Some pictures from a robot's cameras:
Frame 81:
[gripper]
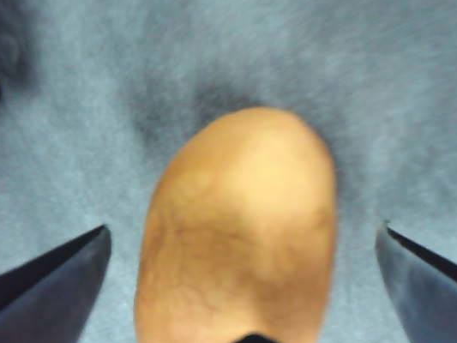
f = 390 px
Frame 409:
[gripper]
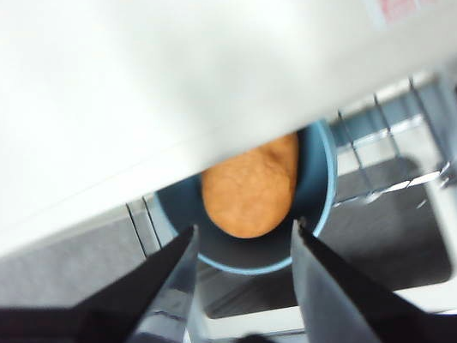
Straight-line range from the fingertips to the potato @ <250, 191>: 9 centimeters.
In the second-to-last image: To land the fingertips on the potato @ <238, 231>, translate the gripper 0 centimeters to the left, 2 centimeters up and 2 centimeters back.
